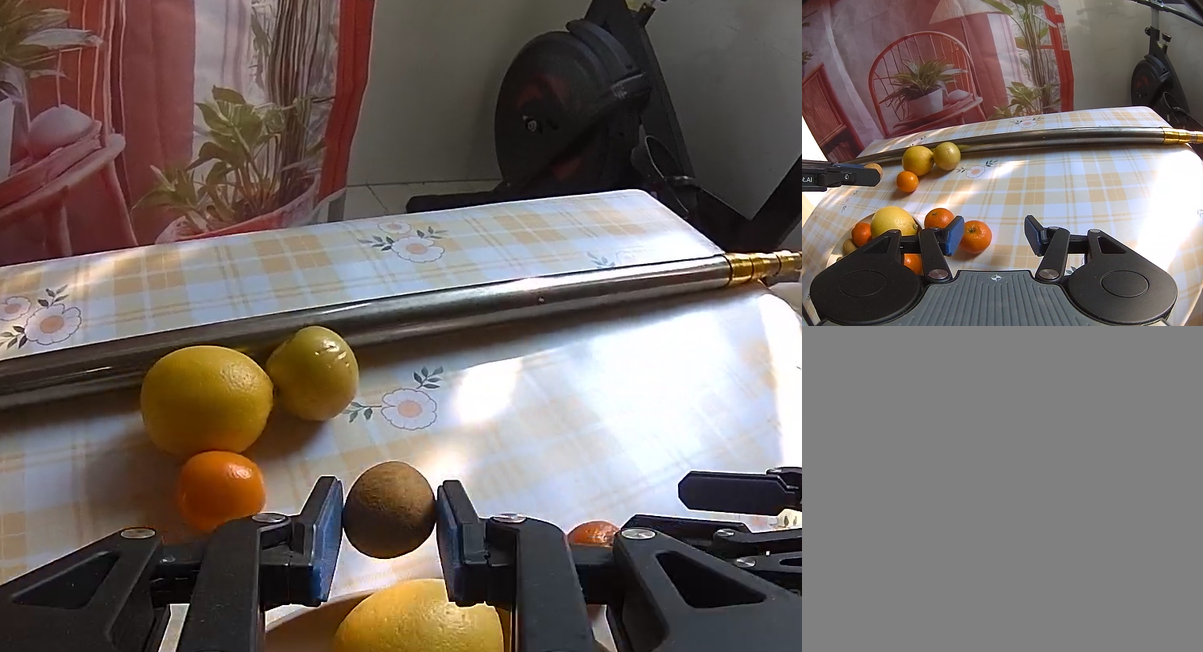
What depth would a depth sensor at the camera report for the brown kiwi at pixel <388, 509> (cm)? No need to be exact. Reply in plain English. About 14 cm.
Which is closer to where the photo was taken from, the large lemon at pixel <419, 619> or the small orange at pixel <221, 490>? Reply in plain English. That would be the large lemon.
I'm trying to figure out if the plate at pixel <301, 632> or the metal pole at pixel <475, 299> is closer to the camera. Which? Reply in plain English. I'd say the plate.
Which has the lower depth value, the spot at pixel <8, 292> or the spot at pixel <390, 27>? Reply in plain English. The spot at pixel <8, 292> is nearer the lens.
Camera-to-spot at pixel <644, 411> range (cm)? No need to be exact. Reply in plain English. Close to 35 cm.
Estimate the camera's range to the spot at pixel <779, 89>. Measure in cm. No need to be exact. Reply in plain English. I'd say 100 cm.
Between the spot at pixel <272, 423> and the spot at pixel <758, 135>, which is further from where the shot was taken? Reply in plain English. The spot at pixel <758, 135> lies farther out.
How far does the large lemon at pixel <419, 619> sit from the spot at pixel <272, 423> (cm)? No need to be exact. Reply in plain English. Somewhere around 15 cm.
